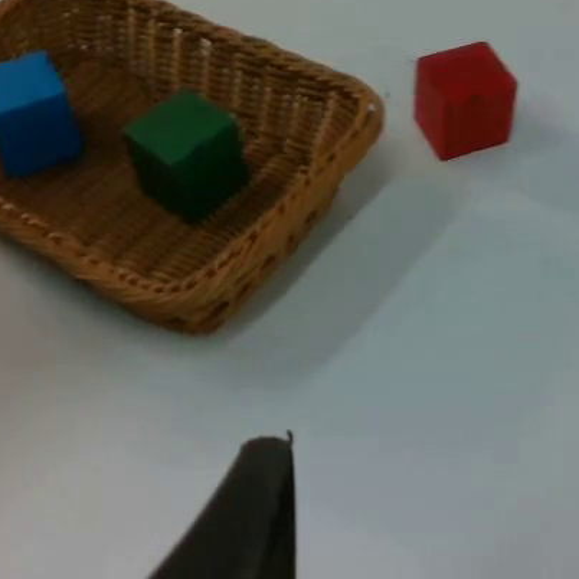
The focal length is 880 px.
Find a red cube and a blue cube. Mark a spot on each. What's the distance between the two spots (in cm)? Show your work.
Red cube: pixel (465, 88), depth: about 53.5 cm
Blue cube: pixel (20, 92), depth: about 53.5 cm
Difference across the image: about 27.0 cm
Depth difference = 53.5 - 53.5 = 0.0 cm
Straight-line distance = sqrt(difference across the image^2 + depth difference^2) = sqrt(27.0^2 + 0.0^2) = 27.0 cm
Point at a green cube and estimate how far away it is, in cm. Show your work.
Position in the image: (183, 143)
Opposite edges: (154, 108), (223, 203)
Size in the image = sqrt((223 - 154)^2 + (203 - 108)^2) = 117 px
Physical size: about 6.8 cm
Distance from the camera = focal length * physical size / size in the image = 880 * 6.8 / 117 = 51.1 cm
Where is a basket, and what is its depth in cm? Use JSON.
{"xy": [123, 46], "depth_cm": 61.6}
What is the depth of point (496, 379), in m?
0.45
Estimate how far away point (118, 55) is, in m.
0.62
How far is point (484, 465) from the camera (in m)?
0.42
